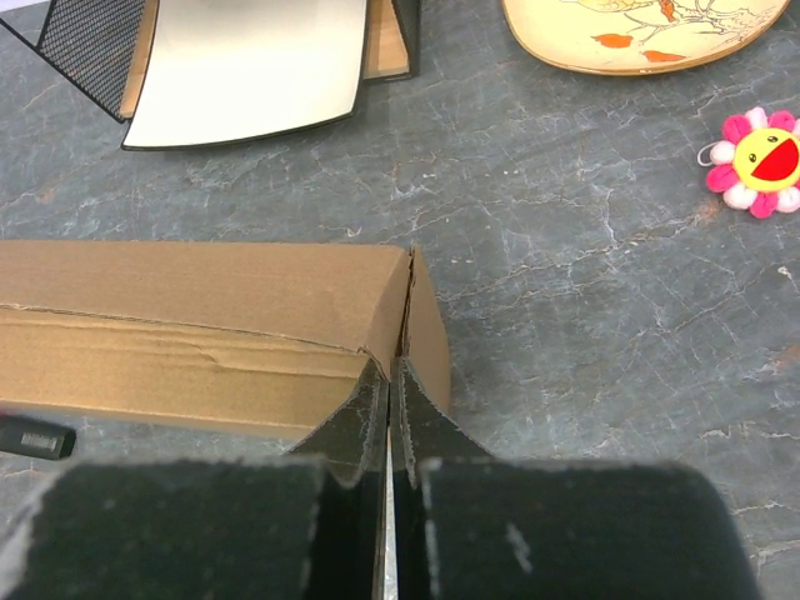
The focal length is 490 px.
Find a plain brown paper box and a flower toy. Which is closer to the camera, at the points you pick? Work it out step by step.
Plain brown paper box: at (268, 375), depth ≈ 15.7 cm
Flower toy: at (754, 174), depth ≈ 29.6 cm
Depths: 15.7 < 29.6
Closer to the camera: plain brown paper box
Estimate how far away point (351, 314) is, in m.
0.136
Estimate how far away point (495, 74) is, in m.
0.385
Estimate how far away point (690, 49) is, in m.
0.332
